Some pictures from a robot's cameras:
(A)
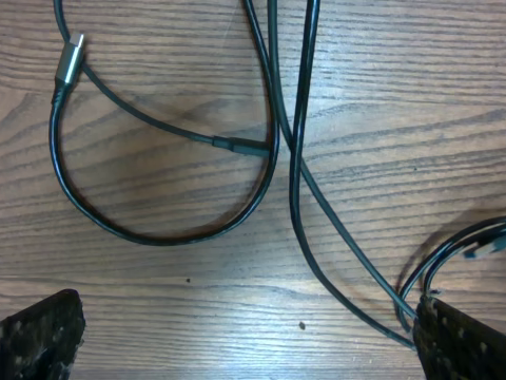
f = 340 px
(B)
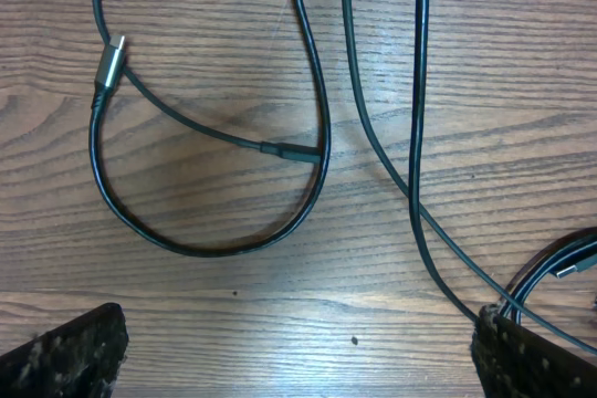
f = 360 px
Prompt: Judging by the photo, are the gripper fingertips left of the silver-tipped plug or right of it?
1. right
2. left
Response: 1.

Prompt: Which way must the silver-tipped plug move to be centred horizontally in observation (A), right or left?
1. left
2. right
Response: 2.

